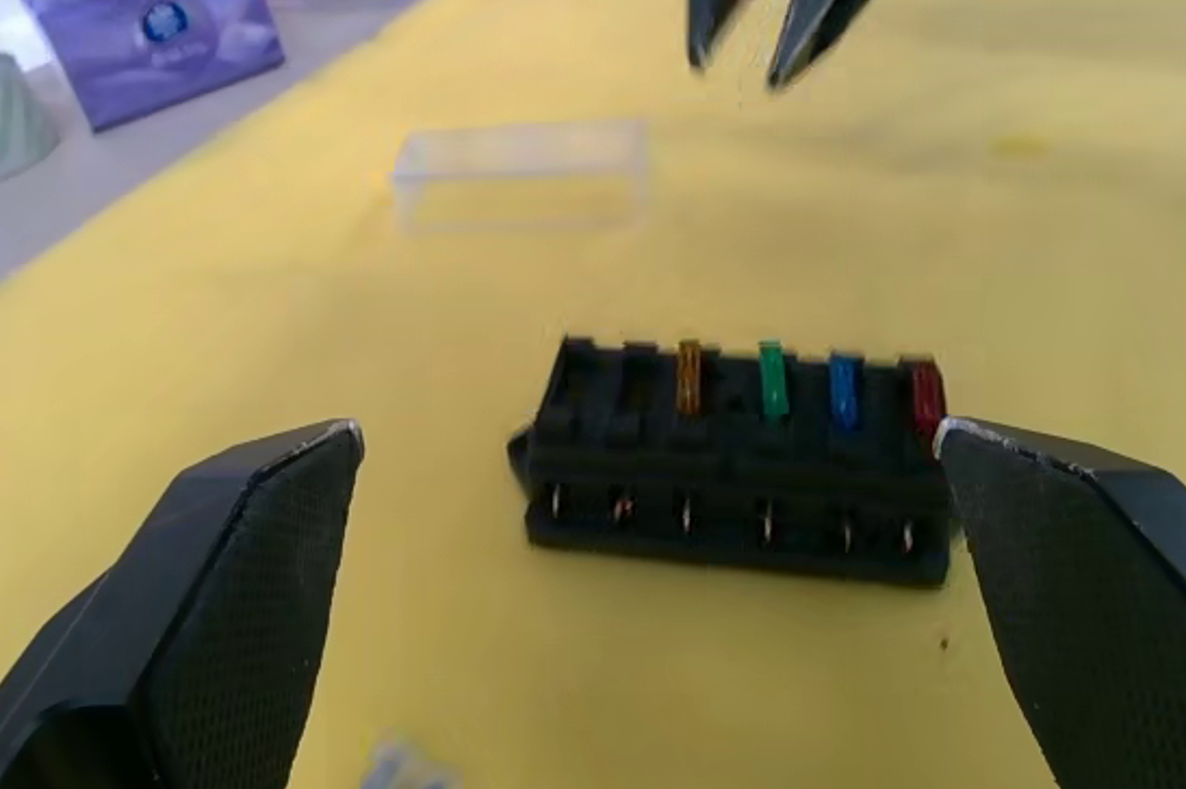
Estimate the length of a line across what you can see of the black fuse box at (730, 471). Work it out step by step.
True size ≈ 4.8 cm
Edge pixels: (724, 564), (738, 357)
Apparent size = sqrt((738 - 724)^2 + (564 - 357)^2) = 207 px
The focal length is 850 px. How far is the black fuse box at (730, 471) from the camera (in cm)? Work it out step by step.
Distance from the camera = focal length * true size / apparent size = 850 * 4.8 / 207 = 19.7 cm
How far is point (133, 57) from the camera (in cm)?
46.4
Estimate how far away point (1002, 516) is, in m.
0.086
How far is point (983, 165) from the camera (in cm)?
31.2
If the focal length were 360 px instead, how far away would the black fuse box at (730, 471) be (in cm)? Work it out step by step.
Distance from the camera = focal length * true size / apparent size = 360 * 4.8 / 207 = 8.3 cm
